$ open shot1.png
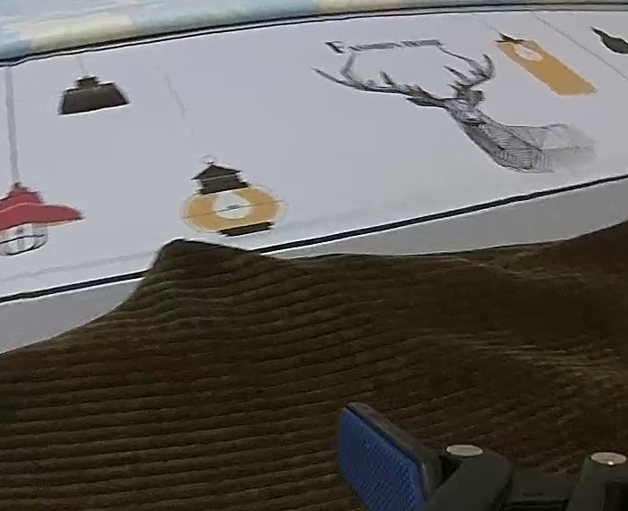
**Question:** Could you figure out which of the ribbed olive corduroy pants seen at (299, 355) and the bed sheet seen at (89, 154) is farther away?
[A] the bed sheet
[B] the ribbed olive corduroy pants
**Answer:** A

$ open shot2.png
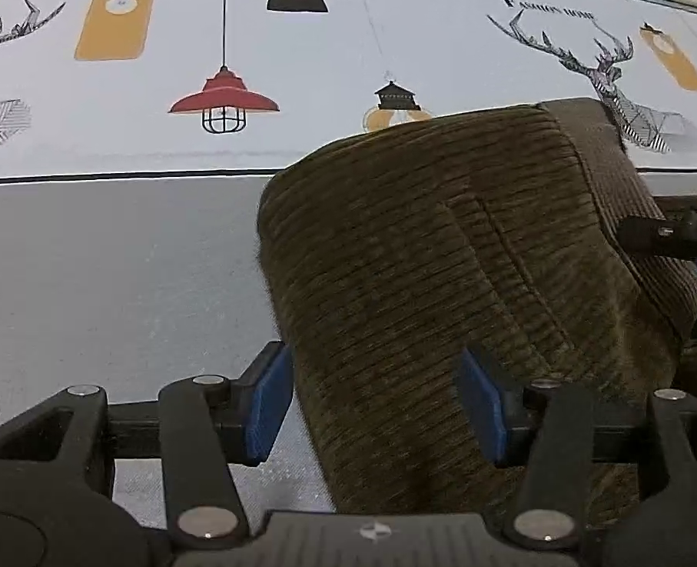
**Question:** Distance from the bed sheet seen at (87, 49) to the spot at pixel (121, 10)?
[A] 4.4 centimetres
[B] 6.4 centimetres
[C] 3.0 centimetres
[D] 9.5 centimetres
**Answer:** B

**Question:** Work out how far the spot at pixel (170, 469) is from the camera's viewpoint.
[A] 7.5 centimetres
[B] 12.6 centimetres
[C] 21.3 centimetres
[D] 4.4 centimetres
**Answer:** A

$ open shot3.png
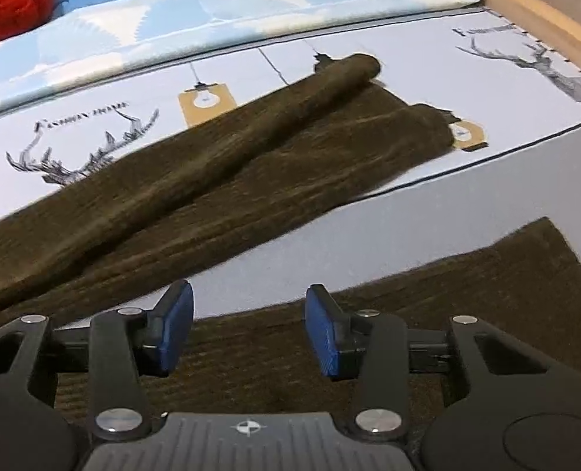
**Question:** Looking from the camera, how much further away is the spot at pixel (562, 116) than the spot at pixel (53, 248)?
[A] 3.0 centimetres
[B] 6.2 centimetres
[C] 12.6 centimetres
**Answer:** C

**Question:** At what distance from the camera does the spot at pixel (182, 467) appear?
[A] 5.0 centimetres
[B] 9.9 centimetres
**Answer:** A

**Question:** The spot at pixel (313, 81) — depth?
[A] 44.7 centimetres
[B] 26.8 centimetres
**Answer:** A

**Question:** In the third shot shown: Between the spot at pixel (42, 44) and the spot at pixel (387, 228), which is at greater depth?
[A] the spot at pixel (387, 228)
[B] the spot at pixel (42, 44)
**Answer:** B

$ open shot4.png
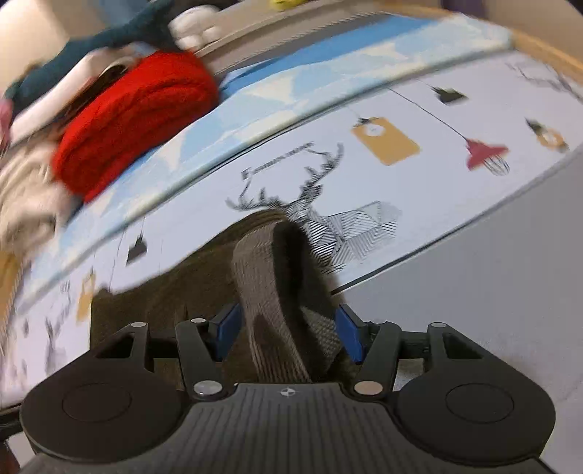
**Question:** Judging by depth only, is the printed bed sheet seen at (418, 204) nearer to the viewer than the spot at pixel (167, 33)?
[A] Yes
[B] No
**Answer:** A

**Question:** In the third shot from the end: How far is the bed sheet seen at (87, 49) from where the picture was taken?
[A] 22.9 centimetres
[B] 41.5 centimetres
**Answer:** B

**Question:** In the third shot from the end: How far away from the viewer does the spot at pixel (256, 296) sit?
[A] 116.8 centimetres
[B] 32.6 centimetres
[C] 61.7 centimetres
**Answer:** B

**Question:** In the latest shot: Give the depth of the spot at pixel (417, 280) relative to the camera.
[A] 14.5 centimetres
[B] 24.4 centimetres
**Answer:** B

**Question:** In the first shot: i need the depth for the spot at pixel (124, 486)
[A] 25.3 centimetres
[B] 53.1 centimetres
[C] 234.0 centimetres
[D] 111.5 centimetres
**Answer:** A

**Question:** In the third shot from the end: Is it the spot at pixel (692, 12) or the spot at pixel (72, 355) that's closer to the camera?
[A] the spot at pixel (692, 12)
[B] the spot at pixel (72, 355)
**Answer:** B

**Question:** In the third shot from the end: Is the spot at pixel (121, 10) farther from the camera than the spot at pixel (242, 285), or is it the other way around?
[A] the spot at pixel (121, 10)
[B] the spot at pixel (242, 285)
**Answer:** A

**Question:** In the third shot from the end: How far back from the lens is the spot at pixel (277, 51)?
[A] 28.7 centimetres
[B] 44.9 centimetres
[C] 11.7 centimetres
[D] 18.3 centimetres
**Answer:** B

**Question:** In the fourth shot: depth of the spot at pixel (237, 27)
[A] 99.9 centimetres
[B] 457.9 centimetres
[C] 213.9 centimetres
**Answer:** A

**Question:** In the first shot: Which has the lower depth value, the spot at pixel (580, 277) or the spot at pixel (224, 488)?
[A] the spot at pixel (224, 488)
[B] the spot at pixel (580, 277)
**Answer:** A

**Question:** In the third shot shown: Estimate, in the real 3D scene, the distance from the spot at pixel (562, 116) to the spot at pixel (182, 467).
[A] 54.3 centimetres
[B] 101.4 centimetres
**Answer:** A

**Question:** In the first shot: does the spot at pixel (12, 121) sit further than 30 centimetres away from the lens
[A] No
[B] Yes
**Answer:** B

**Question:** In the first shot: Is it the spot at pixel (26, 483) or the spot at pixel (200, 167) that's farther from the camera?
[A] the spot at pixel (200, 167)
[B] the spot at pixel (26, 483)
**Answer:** A

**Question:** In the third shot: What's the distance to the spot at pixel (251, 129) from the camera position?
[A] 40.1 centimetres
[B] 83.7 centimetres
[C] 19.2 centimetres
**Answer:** A

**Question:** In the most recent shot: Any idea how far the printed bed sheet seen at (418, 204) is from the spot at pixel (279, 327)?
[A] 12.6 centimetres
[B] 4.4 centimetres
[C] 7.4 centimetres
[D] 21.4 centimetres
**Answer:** D

